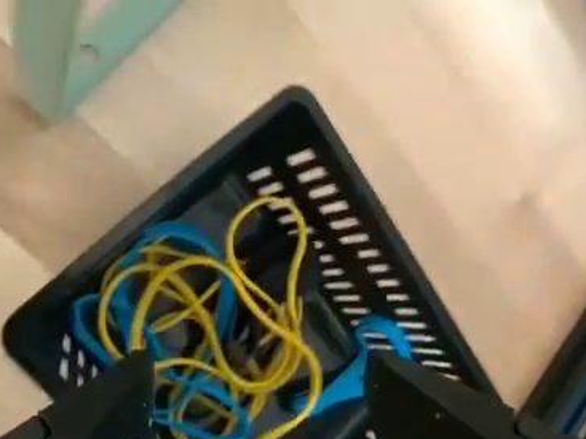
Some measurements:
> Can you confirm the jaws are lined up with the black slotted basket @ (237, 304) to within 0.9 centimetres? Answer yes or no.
no
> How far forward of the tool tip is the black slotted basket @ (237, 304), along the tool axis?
8.4 centimetres
